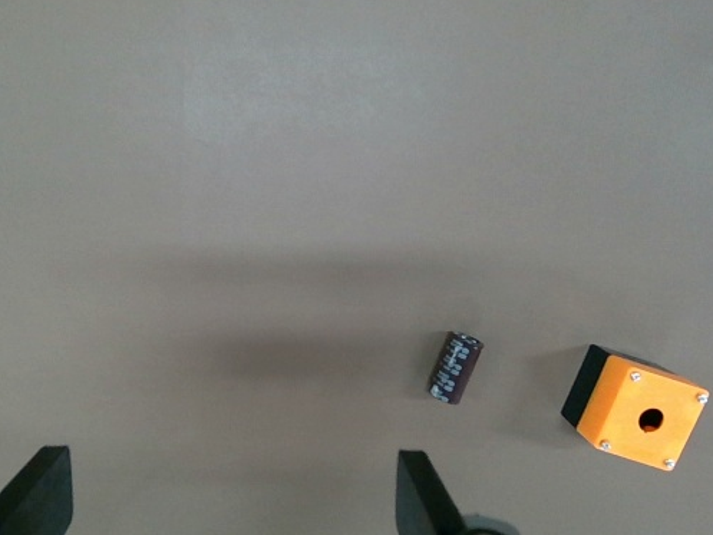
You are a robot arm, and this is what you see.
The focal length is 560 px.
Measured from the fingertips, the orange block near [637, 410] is forty-four centimetres away.
